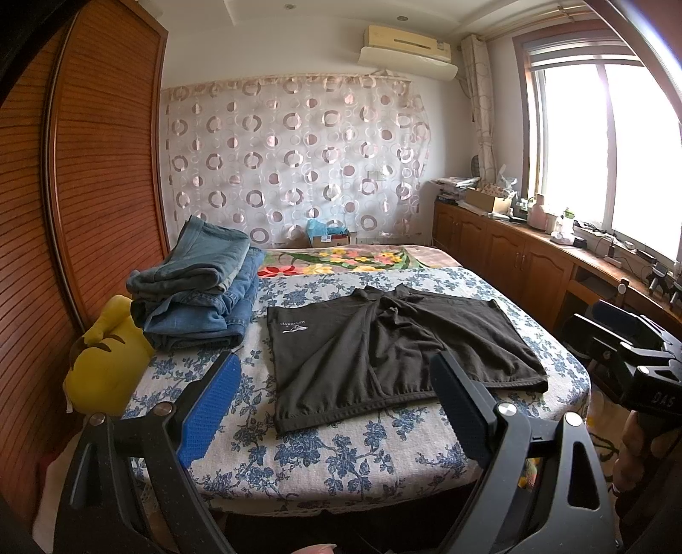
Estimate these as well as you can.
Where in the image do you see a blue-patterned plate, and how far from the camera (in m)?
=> I don't see the blue-patterned plate anywhere in the frame.
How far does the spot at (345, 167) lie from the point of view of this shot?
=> 1.9 meters
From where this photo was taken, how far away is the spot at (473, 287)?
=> 0.5 meters
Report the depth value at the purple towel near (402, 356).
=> I can't answer that: there isn't a purple towel in the photo.
